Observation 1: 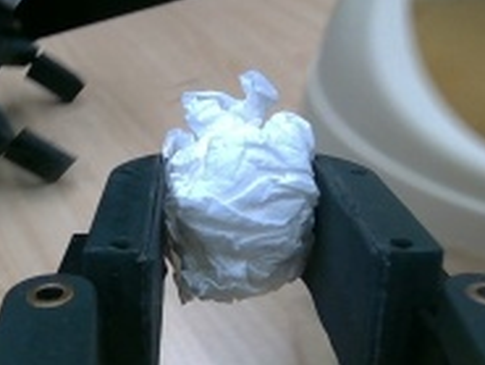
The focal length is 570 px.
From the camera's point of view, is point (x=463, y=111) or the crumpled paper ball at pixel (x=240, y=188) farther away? point (x=463, y=111)
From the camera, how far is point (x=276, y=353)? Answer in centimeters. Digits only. 26.7
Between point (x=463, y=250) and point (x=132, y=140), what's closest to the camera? point (x=463, y=250)
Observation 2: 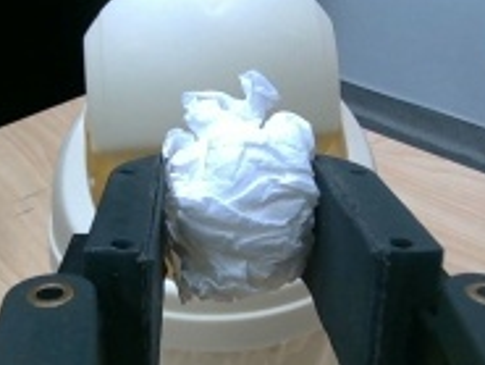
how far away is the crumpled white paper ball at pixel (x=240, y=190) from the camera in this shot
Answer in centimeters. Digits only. 9.3
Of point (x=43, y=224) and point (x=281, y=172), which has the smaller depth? point (x=281, y=172)
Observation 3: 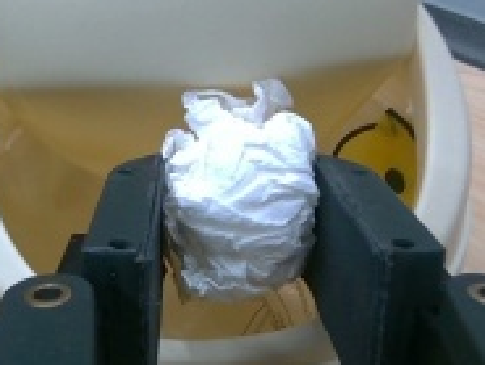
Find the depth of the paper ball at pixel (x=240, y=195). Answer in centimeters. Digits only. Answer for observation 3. 9.1
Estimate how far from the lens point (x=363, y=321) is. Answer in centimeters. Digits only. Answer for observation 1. 7.9
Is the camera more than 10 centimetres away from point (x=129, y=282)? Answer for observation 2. no
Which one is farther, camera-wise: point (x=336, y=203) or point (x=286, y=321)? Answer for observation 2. point (x=286, y=321)
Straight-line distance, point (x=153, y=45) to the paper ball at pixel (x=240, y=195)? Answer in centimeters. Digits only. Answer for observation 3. 3.4
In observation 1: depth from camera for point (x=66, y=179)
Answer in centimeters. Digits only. 36.4
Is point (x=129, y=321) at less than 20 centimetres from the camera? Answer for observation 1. yes
